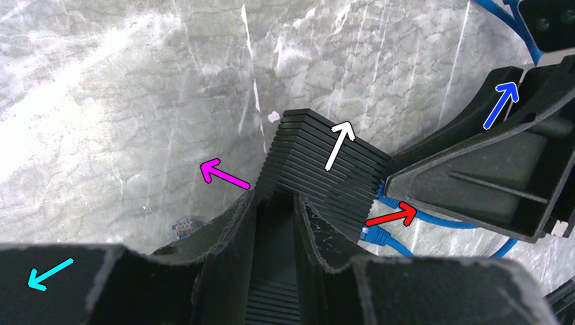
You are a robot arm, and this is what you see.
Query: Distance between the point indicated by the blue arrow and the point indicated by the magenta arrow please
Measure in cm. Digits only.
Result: 20.2
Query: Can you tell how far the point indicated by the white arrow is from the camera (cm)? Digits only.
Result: 19.4
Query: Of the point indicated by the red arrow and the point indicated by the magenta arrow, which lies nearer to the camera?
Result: point indicated by the magenta arrow
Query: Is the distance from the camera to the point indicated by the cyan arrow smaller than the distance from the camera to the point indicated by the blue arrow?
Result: yes
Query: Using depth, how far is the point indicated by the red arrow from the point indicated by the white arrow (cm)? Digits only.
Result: 8.7
